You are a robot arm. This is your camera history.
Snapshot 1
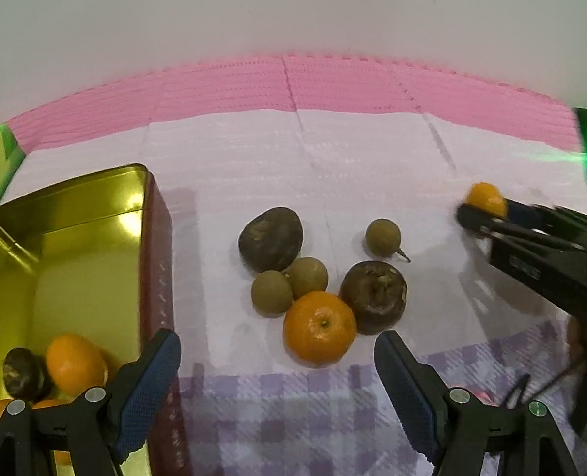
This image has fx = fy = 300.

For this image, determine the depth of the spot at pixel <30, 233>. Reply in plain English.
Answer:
About 197 mm.
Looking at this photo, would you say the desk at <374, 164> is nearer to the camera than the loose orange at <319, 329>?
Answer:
No
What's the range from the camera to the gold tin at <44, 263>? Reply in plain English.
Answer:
The depth is 189 mm.
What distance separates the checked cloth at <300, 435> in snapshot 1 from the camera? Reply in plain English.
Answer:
It's about 141 mm away.
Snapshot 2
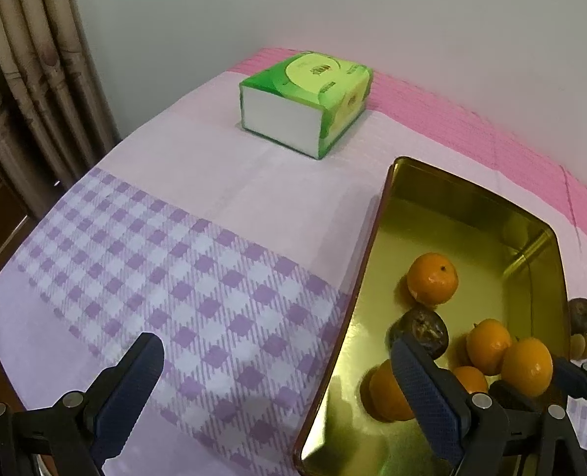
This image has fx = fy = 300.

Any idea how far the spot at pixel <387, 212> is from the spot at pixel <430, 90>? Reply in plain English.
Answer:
Approximately 319 mm.
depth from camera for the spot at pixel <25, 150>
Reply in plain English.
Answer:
It's about 668 mm away.
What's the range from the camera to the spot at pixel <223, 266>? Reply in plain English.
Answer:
Depth: 224 mm.
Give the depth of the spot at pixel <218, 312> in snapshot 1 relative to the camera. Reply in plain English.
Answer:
Roughly 178 mm from the viewpoint.
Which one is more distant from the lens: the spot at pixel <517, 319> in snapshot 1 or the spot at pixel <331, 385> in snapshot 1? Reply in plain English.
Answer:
Looks like the spot at pixel <517, 319> in snapshot 1.
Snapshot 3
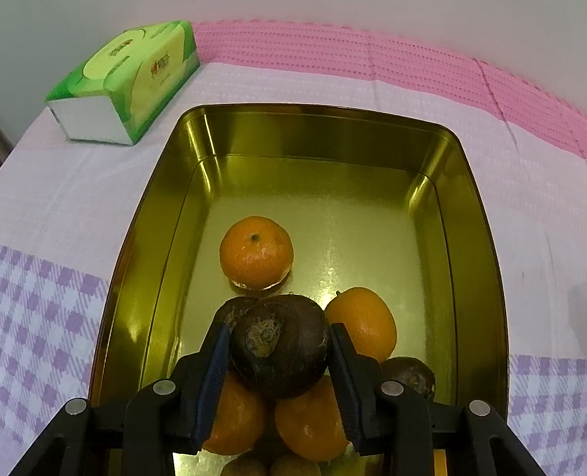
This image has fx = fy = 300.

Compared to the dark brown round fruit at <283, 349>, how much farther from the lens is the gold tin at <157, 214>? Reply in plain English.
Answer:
Approximately 60 mm.
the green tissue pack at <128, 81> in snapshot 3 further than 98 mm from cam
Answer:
Yes
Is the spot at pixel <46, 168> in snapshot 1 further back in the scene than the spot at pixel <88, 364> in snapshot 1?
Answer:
Yes
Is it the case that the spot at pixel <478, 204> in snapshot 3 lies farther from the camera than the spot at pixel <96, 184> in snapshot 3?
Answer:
No
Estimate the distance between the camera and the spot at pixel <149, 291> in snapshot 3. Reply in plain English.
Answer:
About 153 mm from the camera.
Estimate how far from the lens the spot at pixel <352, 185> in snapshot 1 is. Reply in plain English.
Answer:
It's about 241 mm away.
